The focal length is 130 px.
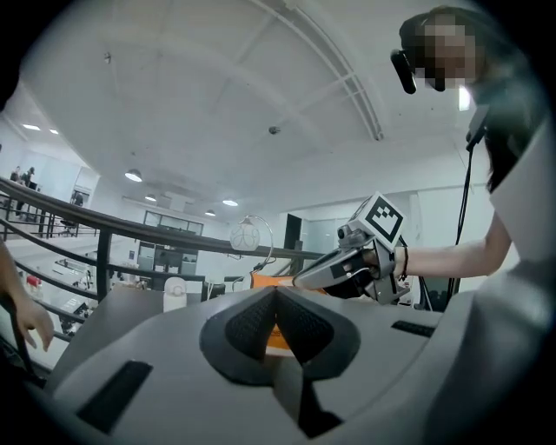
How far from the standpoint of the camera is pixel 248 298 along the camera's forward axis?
8.3cm

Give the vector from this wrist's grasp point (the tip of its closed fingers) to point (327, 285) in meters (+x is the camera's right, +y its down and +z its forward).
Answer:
(0.061, 0.030, 0.048)

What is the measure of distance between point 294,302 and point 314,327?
0.022 meters

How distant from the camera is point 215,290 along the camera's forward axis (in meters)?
0.384

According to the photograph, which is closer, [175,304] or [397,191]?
[175,304]

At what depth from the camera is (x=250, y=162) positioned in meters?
3.657

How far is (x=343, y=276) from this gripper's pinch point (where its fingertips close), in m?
0.095

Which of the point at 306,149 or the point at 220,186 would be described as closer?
the point at 306,149

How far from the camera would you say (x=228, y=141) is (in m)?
2.893

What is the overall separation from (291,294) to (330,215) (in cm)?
485.4

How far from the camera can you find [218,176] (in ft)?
13.879

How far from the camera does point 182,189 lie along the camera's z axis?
15.866 ft

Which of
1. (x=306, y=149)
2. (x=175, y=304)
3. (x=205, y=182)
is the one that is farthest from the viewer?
(x=205, y=182)

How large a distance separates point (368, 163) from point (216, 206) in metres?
5.988

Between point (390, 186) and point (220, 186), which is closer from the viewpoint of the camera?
point (390, 186)

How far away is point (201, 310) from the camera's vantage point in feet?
0.205

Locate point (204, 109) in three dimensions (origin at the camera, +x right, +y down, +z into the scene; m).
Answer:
(-1.479, -2.354, 2.007)

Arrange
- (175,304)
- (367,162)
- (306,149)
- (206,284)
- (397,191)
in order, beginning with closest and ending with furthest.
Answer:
(175,304), (206,284), (397,191), (367,162), (306,149)

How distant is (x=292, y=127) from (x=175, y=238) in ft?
9.652

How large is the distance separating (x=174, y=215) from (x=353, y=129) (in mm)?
7250

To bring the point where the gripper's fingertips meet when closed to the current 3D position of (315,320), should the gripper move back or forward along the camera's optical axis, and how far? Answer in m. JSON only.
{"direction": "back", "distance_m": 0.046}

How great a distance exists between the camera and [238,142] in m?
2.918

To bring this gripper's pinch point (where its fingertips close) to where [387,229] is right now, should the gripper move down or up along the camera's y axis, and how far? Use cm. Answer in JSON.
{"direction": "up", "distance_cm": 4.3}

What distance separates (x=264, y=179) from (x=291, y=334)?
178.65 inches

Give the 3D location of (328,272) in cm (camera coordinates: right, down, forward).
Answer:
(6.9, 6.6, 16.0)

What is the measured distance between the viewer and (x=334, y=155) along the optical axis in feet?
9.140

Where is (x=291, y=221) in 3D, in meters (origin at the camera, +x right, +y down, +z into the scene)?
(0.561, -0.052, 4.783)
